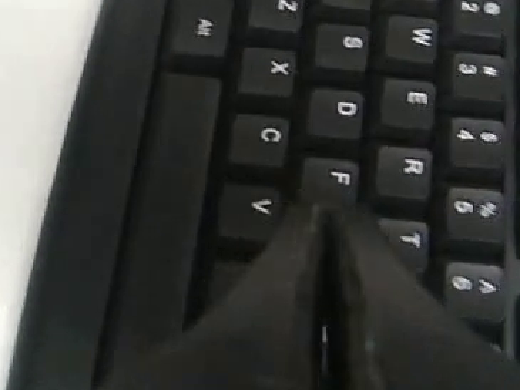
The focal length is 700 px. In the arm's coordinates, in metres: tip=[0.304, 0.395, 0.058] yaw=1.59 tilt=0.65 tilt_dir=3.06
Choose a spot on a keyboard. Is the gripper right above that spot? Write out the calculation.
Keyboard: at (334, 29)
Going straight down, the gripper lands at: (296, 296)
Gap right in the picture ≈ 0.006 m
Gap up in the picture ≈ 0.069 m
Picture right, in the arm's axes = (cos(yaw), sin(yaw)) = (cos(1.59), sin(1.59)) = (-0.019, 1.000)
Picture up, in the arm's axes = (-sin(yaw), cos(yaw)) = (-1.000, -0.019)
Move = gap right · picture right + gap up · picture up = 0.006 · (-0.019, 1.000) + 0.069 · (-1.000, -0.019) = (-0.069, 0.005) m
Target = tip + move = (0.304, 0.395) + (-0.069, 0.005) = (0.235, 0.400) m
Distance to move = √((-0.069)² + 0.005²) = 0.069 m
Lined up (within 0.02 m)? 0.069 ≥ 0.02, so no
